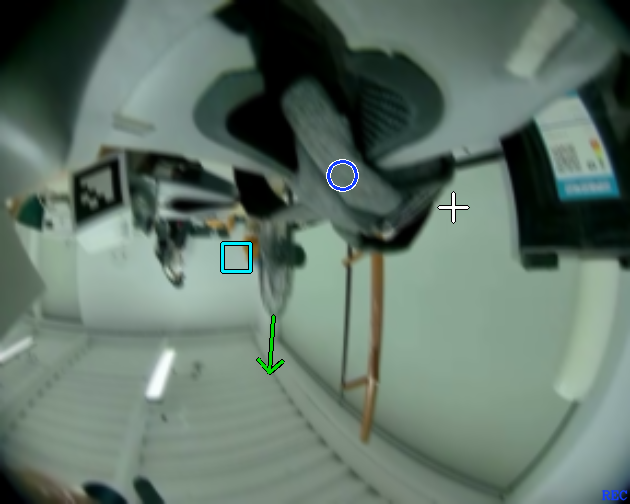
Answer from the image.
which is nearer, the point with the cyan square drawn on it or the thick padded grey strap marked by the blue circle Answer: the thick padded grey strap marked by the blue circle
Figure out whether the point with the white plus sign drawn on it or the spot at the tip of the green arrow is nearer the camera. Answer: the point with the white plus sign drawn on it
